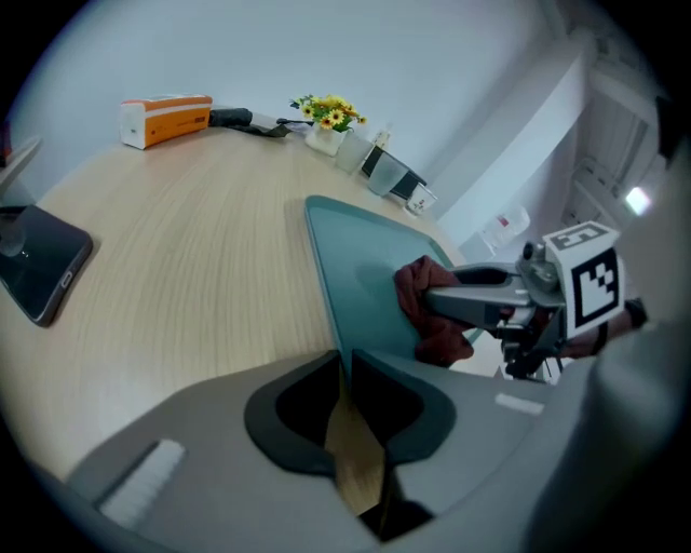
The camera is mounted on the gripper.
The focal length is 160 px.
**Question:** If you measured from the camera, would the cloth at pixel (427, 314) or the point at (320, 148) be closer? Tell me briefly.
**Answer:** The cloth at pixel (427, 314), by the look of it.

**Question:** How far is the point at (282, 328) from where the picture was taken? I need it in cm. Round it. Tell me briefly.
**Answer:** That's 10 centimeters.

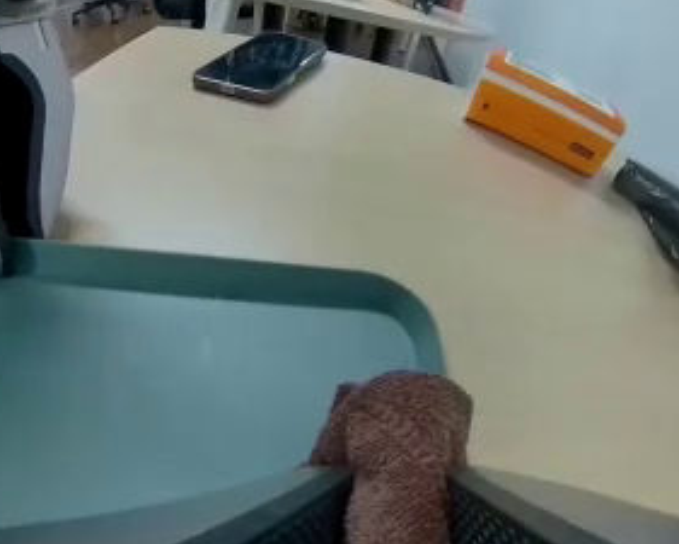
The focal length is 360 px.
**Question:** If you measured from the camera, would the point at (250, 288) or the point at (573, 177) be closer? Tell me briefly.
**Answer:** The point at (250, 288), by the look of it.

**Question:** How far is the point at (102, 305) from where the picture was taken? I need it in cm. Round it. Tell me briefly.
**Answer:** That's 15 centimeters.

